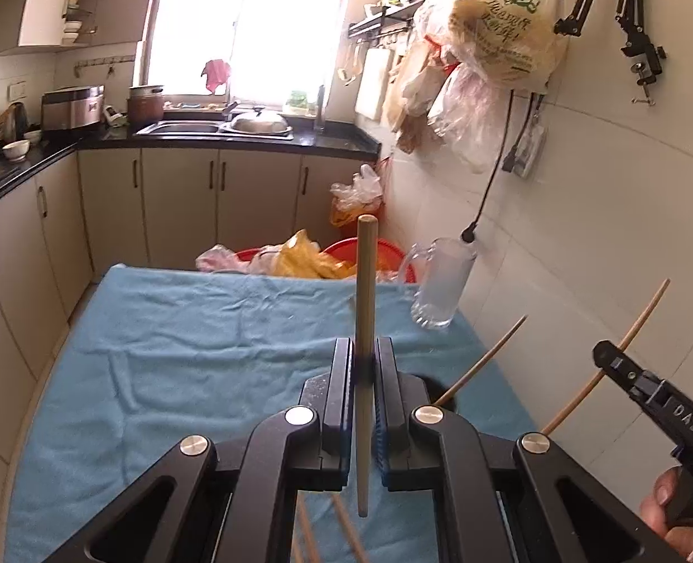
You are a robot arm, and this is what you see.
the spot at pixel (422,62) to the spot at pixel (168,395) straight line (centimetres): 104.8
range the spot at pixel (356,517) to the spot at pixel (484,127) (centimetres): 76.1
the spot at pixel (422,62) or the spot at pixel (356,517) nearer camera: spot at pixel (356,517)
